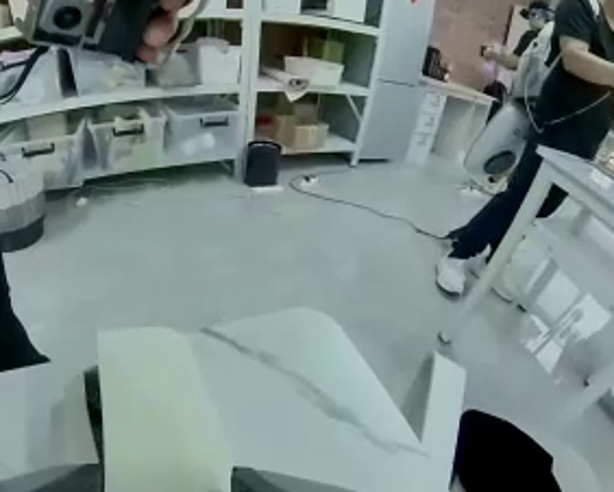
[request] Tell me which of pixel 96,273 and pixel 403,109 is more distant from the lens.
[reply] Pixel 403,109 is the more distant one.
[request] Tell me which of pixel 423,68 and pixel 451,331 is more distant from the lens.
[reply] Pixel 423,68 is the more distant one.
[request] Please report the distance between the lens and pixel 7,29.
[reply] Approximately 102 cm.
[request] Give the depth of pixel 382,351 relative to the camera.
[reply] I'd say 126 cm.
